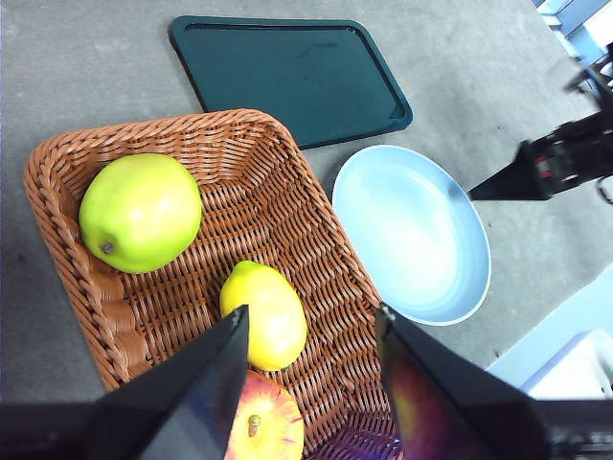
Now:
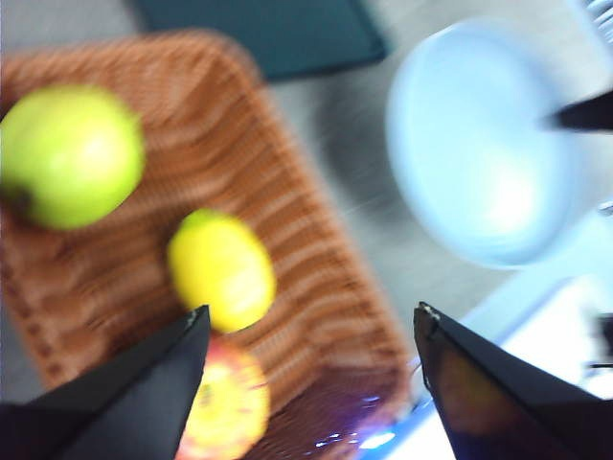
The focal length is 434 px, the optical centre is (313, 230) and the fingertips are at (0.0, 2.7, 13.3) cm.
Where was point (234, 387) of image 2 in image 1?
[279, 418]
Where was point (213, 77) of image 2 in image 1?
[266, 139]
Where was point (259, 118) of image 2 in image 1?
[303, 174]
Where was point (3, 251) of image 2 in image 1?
[88, 289]
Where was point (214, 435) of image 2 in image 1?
out of view
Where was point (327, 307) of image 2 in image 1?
[354, 352]
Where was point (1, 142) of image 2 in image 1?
[91, 198]
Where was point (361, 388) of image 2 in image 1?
[384, 431]
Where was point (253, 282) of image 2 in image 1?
[293, 324]
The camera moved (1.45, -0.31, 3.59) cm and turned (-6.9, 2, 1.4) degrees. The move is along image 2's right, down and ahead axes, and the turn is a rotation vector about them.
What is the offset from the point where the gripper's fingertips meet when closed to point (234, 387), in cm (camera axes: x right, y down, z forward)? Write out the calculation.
Match in image 1: (279, 418)
Lens distortion: small
Without the rotation = (279, 418) rotated by (6.9, -2, -1.4) degrees = (269, 360)
Shift in x = 269 - 234 = 35 px
Pixels from centre = 269 - 313 = -44 px
Depth = (focal length * move right - pixels from centre * move ahead) / shift = (434 * 1.45 - (-44) * 3.59) / 35 = (629.3 - (-157.96)) / 35 = 787.26 / 35 = 22.5 cm
Right of the camera = (x - centre x) * depth / focal length = (234 - 313) * 22.5 / 434 = -4.1 cm
Down from the camera = (y - centre y) * depth / focal length = (387 - 230) * 22.5 / 434 = 8.1 cm
Offset = (right, down, depth) - fingertips = (-4.1, 8.1, 22.5) - (0.0, 2.7, 13.3) = (-4.1, 5.4, 9.2) cm
Between the fingers? no
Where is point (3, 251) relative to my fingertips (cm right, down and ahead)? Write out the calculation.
Match in image 1: (88, 289)
Lens distortion: small
Without the rotation = (88, 289) rotated by (6.9, -2, -1.4) degrees = (72, 243)
Shift in x = 72 - 3 = 69 px
Pixels from centre = 72 - 313 = -241 px
Depth = (focal length * move right - pixels from centre * move ahead) / shift = (434 * 1.45 - (-241) * 3.59) / 69 = (629.3 - (-865.19)) / 69 = 1494.49 / 69 = 21.7 cm
Right of the camera = (x - centre x) * depth / focal length = (3 - 313) * 21.7 / 434 = -15.5 cm
Down from the camera = (y - centre y) * depth / focal length = (251 - 230) * 21.7 / 434 = 1.1 cm
Offset = (right, down, depth) - fingertips = (-15.5, 1.1, 21.7) - (0.0, 2.7, 13.3) = (-15.5, -1.6, 8.4) cm
Between the fingers? no
